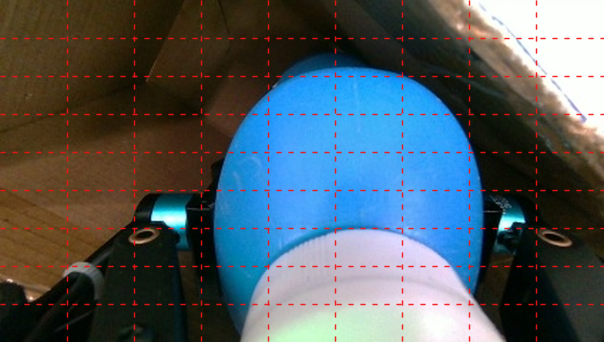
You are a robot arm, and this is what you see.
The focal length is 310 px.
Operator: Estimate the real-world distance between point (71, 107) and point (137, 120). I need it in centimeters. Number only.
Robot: 3
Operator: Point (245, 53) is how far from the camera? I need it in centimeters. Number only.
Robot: 21
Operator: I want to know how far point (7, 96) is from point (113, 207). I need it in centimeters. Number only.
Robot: 4
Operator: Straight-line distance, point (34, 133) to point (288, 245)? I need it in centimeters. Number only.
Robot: 10
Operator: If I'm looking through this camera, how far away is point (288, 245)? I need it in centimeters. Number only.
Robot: 6
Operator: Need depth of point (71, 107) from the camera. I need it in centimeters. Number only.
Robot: 13
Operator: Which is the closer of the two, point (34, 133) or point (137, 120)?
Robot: point (34, 133)
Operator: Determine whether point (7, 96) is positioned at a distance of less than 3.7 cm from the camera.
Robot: No.
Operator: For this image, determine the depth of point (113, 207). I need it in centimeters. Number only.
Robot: 9
